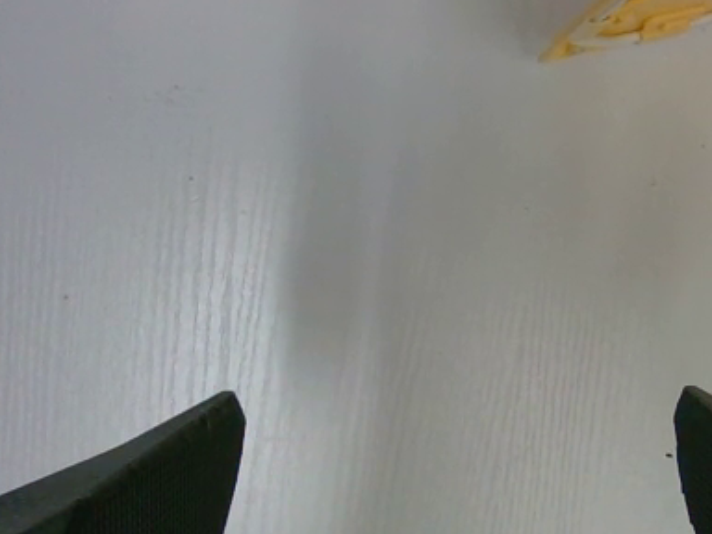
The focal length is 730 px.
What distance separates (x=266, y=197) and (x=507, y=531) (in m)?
0.164

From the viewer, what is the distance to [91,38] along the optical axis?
0.276 metres

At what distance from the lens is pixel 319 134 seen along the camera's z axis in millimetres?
278

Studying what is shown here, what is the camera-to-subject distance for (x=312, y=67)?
0.910 feet

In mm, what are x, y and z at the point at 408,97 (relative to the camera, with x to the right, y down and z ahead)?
(20, -64, 278)

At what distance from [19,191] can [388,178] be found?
0.131 metres

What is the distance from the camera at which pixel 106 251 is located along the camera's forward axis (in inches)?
11.00

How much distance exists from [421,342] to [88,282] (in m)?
0.124

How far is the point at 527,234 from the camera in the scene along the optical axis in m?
0.281

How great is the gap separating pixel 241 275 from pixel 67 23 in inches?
4.17

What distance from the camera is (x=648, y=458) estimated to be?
286mm

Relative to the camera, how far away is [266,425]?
28.3 cm

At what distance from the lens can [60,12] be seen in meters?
0.276

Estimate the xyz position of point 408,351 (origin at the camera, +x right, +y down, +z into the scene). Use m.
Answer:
(0.021, 0.033, 0.283)

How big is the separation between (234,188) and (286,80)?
4.4cm

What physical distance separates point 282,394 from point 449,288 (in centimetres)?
7.6

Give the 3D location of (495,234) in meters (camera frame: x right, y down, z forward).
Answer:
(0.055, -0.013, 0.281)

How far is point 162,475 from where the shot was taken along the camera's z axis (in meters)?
0.113
